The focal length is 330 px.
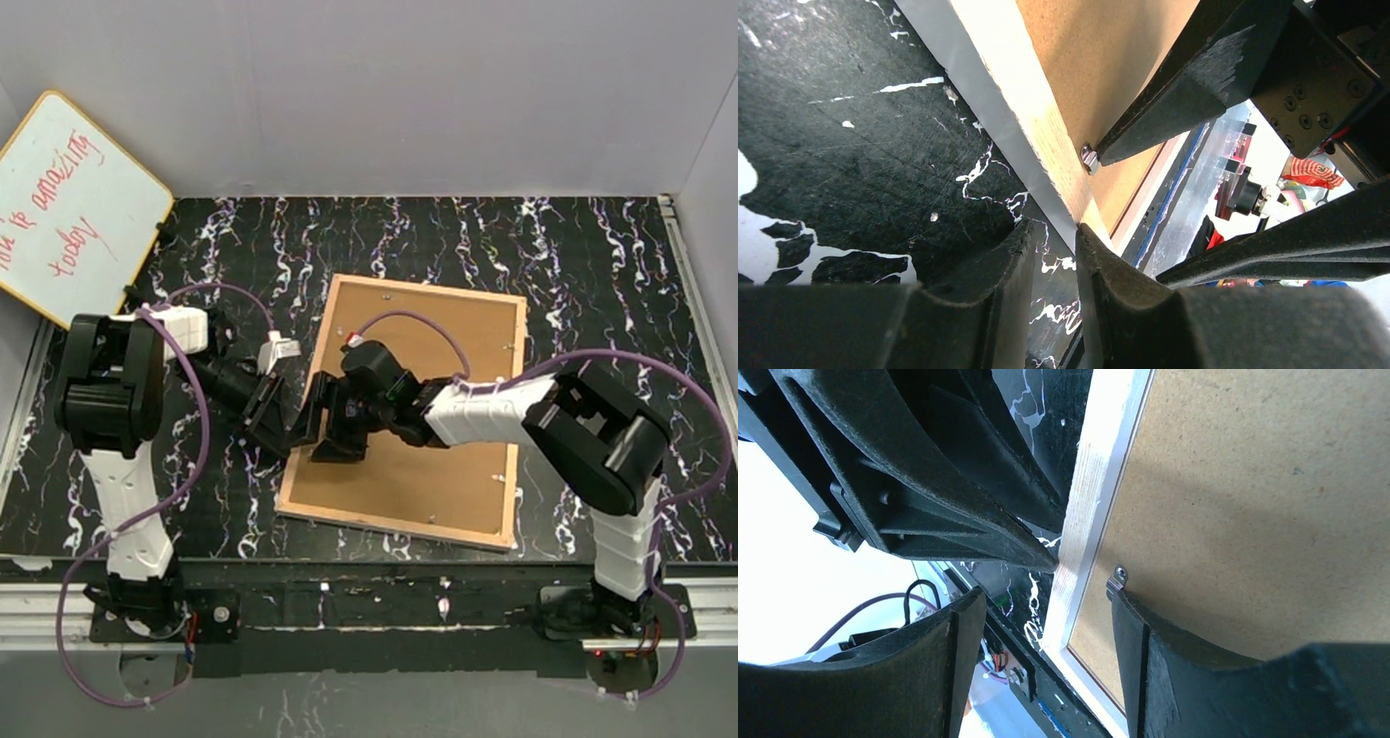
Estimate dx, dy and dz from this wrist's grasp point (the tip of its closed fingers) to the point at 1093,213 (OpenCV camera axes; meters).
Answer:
(0.020, -0.005, 0.015)

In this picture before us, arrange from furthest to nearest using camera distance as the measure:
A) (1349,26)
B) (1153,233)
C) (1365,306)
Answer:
1. (1153,233)
2. (1349,26)
3. (1365,306)

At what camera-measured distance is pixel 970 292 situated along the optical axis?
7.1 cm

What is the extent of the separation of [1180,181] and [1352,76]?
0.29m

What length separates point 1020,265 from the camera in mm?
104

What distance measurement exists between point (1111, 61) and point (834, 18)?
0.10 metres

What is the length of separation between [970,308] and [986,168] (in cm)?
7.3

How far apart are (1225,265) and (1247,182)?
1.08 meters

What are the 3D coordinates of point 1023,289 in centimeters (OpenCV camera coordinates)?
(-1.1, 3.3, 10.8)

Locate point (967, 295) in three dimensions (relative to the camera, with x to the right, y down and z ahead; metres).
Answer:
(-0.019, 0.023, 0.069)

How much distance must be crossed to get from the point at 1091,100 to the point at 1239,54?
0.189 ft

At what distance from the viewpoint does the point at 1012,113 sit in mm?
87

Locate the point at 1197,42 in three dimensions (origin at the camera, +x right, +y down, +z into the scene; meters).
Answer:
(0.049, -0.051, 0.115)

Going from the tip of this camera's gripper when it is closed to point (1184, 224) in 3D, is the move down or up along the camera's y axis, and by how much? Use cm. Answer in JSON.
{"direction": "down", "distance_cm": 4.5}

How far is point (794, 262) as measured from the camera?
7.4 cm

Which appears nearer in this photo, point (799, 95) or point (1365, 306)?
point (1365, 306)

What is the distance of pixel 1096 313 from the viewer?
0.07 m

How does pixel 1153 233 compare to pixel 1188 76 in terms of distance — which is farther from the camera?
pixel 1153 233

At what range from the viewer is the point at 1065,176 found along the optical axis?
0.12 meters

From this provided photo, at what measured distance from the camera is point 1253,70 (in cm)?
13.8

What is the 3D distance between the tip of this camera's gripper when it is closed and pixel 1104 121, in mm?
55

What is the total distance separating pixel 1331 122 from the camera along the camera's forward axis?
120mm

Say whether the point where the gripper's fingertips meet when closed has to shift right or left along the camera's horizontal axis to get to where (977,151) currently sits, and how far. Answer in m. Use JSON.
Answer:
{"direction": "left", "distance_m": 0.024}

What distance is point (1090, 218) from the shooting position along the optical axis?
6.38 inches

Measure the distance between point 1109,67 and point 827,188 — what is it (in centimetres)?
11.0

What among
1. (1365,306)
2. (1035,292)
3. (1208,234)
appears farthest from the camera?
(1208,234)

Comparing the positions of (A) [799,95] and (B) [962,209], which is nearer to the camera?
(A) [799,95]
